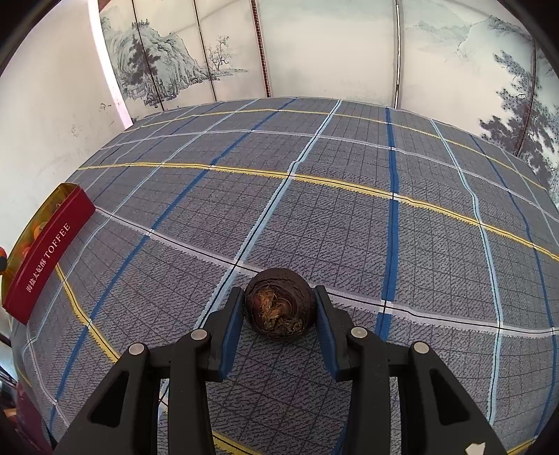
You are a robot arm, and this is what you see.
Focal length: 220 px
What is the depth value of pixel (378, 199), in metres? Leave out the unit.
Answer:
0.176
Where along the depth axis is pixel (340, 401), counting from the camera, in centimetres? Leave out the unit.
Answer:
8.5
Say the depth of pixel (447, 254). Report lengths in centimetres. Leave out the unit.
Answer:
13.0
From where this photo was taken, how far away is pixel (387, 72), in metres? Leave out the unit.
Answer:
0.486
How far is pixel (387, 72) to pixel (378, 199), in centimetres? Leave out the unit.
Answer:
66.1
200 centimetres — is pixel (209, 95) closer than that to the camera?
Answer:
Yes.
